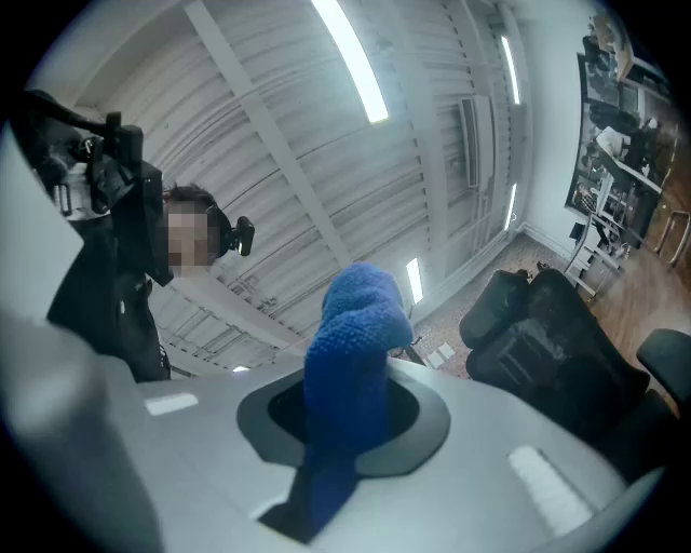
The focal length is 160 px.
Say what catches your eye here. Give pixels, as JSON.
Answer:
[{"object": "chair", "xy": [551, 336]}]

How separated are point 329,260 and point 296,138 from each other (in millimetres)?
1522

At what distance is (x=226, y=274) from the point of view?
176.3cm

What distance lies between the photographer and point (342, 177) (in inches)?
66.72

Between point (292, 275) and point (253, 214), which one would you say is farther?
point (292, 275)

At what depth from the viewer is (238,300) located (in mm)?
1949

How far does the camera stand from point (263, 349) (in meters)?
2.790

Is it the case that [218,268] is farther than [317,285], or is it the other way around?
[317,285]

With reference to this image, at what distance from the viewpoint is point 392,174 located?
1.861 m

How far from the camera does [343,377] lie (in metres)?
0.065

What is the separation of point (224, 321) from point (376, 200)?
9.304 ft

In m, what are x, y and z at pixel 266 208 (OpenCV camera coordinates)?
(-0.874, -0.701, 1.585)

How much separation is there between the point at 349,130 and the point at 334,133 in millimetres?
173

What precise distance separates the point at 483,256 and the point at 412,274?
2.436 meters

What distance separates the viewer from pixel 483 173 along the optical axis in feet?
6.221

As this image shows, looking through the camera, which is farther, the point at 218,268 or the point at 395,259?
the point at 395,259

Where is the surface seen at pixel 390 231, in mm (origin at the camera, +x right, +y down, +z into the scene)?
(639, -640, 2372)

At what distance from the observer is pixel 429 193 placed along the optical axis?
2.170 meters
